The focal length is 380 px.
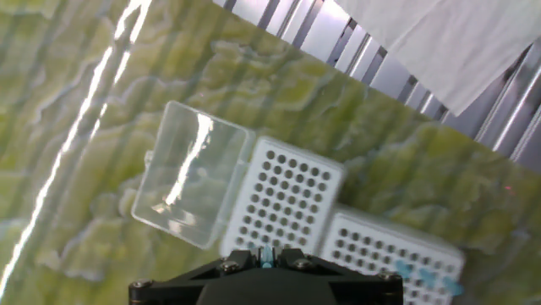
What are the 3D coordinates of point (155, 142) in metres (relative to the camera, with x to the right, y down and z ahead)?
(-0.122, -0.007, 0.398)

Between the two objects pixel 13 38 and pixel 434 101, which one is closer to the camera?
pixel 434 101

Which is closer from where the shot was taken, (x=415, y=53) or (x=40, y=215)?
(x=415, y=53)

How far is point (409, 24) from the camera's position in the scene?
0.378m

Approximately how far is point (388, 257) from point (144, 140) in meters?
0.265

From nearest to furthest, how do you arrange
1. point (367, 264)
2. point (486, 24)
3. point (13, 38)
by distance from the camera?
point (367, 264) → point (486, 24) → point (13, 38)

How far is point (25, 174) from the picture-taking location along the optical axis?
1.344ft

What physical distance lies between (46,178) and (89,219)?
0.207ft

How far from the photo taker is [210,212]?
1.304ft

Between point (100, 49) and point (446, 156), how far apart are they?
36.9cm

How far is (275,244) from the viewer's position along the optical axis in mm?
338

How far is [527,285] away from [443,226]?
0.328ft

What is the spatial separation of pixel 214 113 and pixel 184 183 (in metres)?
0.079

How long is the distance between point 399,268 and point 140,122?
28.7 cm

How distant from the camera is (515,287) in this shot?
377 mm

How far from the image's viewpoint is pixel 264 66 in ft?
1.273

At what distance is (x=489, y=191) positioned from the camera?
14.82 inches

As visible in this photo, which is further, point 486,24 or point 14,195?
point 14,195

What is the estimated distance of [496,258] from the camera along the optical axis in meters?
0.378

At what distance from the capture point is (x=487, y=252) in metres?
0.378

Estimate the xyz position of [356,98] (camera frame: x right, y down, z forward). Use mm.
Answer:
(83, -51, 383)

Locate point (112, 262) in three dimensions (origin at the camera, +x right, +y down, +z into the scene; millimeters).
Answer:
(-171, 119, 408)

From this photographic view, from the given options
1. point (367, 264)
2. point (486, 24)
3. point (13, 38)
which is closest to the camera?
point (367, 264)
